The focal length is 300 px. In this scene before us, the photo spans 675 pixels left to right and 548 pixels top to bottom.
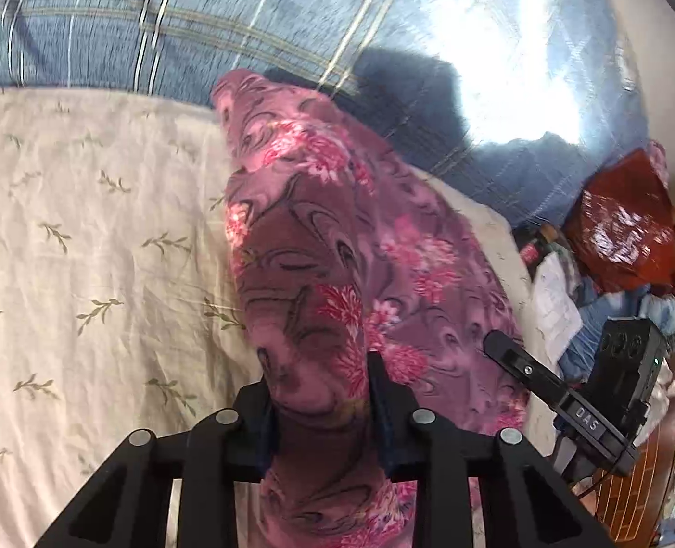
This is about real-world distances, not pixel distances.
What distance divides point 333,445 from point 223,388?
8.3 centimetres

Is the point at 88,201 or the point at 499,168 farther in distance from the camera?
the point at 499,168

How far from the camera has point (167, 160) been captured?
16.8 centimetres

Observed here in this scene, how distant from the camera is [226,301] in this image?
6.32 inches

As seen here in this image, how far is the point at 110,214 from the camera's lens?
0.449 ft

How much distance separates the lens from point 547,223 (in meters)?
0.43

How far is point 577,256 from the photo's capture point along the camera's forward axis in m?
0.41

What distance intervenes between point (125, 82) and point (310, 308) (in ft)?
0.91

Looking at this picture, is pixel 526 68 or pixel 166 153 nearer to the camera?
pixel 166 153

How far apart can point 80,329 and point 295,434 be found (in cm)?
12.3

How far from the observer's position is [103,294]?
12.1 centimetres

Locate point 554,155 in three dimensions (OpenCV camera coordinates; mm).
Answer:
(347, -193, 350)

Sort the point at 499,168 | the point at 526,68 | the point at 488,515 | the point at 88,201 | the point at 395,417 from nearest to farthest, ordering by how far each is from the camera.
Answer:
the point at 488,515 < the point at 395,417 < the point at 88,201 < the point at 526,68 < the point at 499,168

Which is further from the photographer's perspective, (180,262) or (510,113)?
(510,113)

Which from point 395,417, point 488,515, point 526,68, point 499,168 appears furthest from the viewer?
point 499,168

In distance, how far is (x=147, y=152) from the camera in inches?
6.32

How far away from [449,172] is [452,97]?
10.8 cm

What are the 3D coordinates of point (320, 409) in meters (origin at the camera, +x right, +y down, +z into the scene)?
(-0.005, 0.041, 0.083)

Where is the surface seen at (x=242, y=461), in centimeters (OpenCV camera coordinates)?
(-2.4, 4.8, 6.2)

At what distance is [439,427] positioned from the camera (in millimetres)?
72

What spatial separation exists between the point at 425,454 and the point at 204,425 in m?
0.06

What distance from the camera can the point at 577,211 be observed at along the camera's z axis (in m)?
0.39
